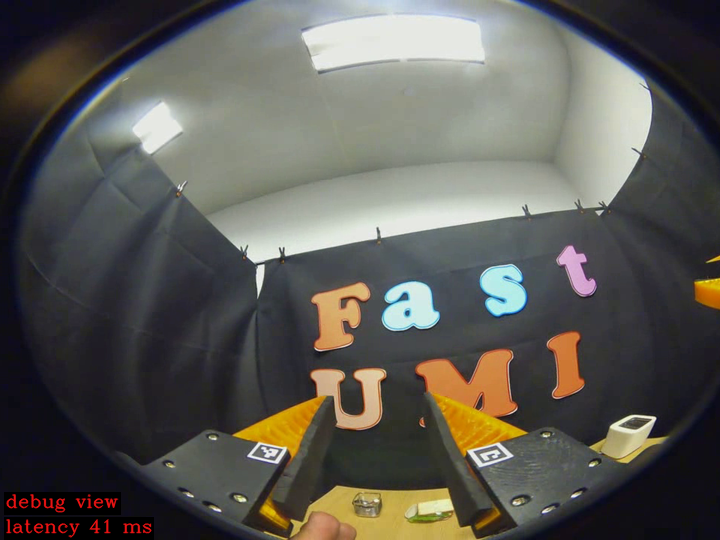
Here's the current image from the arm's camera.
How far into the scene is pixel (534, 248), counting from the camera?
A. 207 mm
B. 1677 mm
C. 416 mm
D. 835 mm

D. 835 mm

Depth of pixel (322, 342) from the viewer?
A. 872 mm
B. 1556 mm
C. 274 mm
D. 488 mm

A. 872 mm

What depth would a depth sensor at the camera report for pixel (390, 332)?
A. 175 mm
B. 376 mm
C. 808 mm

C. 808 mm

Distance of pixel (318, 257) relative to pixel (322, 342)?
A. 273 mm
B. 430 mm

B. 430 mm

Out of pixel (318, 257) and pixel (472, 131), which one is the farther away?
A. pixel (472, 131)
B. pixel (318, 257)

A. pixel (472, 131)

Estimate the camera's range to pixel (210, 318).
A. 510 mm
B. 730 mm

B. 730 mm

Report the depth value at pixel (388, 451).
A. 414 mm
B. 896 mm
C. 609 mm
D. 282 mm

C. 609 mm

